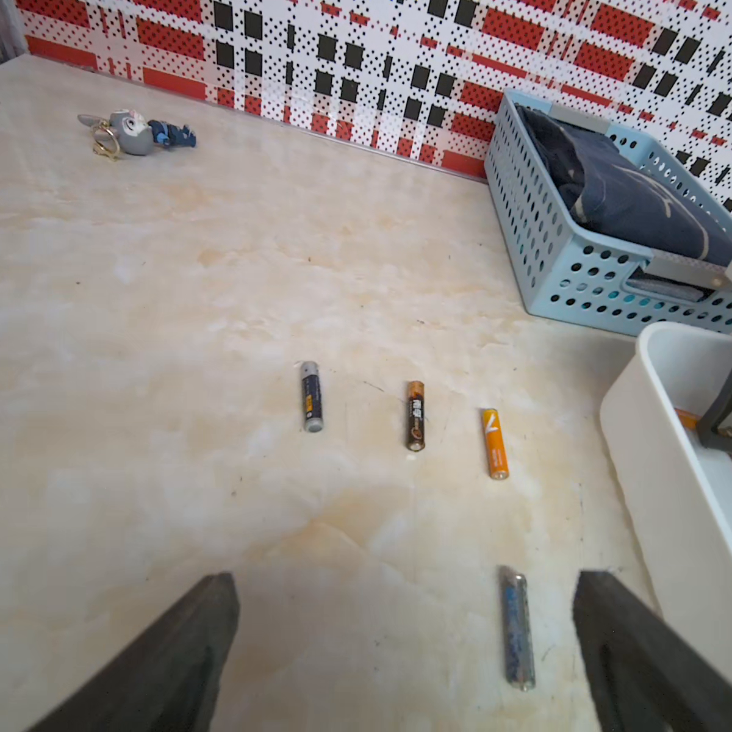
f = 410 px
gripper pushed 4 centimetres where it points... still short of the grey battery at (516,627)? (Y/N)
Y.
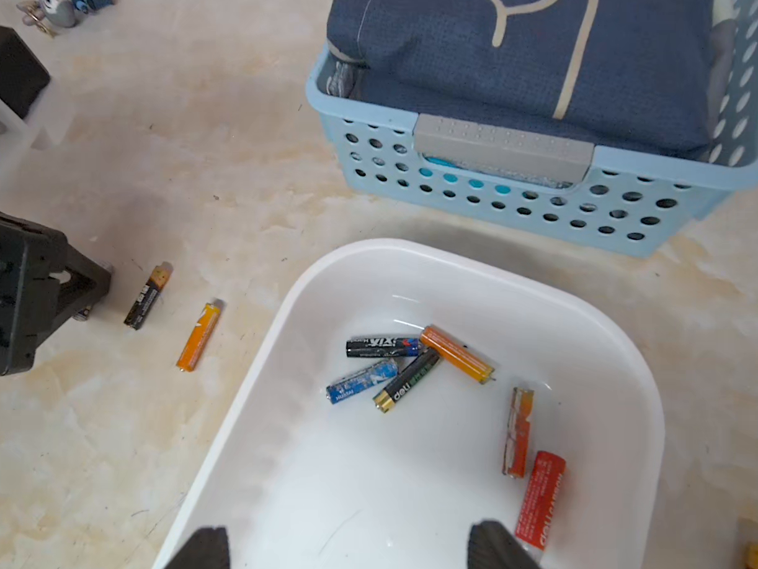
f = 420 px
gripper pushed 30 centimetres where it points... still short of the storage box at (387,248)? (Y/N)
N.
